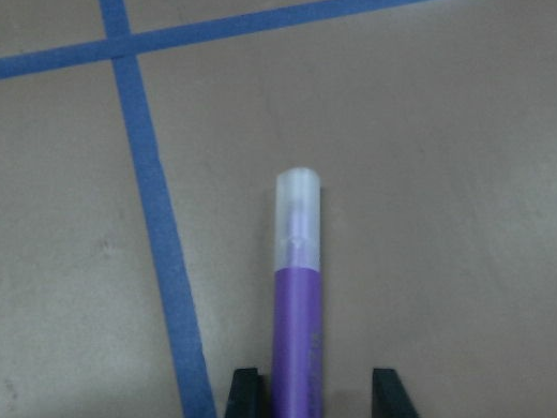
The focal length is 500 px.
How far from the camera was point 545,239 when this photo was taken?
180 mm

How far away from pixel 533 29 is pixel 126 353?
0.210 meters

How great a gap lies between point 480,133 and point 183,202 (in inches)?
4.65

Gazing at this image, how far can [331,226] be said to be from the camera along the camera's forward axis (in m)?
0.179

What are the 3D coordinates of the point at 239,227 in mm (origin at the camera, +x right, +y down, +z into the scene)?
(-14, 7, 177)

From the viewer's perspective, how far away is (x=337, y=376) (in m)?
0.160

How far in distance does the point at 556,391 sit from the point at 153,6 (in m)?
0.210

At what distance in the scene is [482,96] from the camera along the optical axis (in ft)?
0.659

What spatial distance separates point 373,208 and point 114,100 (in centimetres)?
10.7

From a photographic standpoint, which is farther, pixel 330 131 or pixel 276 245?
pixel 330 131

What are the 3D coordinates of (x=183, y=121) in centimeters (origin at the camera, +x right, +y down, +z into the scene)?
(-3.6, -3.3, 19.1)

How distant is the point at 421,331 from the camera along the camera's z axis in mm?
167

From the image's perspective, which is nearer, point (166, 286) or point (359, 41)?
point (166, 286)

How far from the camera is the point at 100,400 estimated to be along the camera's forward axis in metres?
0.155

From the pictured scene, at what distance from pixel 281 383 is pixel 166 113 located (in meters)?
0.108

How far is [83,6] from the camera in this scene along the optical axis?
208 mm

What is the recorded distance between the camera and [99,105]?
19.1 cm

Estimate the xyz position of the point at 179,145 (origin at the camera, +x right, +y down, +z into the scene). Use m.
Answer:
(-0.037, -0.024, 0.187)

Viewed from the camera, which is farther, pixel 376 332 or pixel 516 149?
pixel 516 149

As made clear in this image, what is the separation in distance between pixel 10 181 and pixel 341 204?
120mm

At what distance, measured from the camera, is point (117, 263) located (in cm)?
17.0
